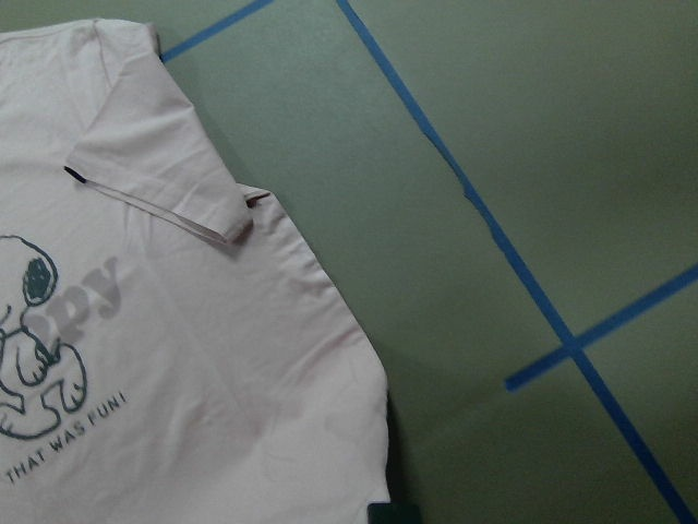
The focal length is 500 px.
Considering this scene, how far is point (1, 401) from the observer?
1.352 ft

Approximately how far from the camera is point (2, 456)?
1.315ft

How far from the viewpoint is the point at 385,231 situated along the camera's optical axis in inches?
16.30

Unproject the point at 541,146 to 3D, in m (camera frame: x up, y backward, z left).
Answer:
(0.094, -0.416, -0.158)

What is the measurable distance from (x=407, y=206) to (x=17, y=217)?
344 mm

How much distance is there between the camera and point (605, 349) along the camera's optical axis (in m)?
0.38

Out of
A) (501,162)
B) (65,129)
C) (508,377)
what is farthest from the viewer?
(65,129)

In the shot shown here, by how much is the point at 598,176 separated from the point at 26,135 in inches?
19.88

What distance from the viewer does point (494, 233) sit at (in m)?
0.41

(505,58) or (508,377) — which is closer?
(508,377)

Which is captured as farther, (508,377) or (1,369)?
(1,369)

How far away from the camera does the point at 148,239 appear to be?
0.43 m

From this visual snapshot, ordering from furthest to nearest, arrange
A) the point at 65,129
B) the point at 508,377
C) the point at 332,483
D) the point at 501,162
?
the point at 65,129
the point at 501,162
the point at 508,377
the point at 332,483

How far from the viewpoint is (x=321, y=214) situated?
423 millimetres

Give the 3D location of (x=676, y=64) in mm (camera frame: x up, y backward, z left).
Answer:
(164, -420, -273)

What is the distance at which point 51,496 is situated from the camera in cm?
39.3

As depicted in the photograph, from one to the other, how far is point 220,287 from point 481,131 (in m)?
0.25

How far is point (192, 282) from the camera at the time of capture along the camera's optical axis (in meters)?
0.42

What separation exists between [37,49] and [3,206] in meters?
0.16

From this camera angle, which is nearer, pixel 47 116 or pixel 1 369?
pixel 1 369

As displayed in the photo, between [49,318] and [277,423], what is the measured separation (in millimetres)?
215

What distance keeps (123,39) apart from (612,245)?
469 mm

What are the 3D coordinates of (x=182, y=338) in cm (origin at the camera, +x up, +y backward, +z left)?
(-6.4, -41.0, 13.6)
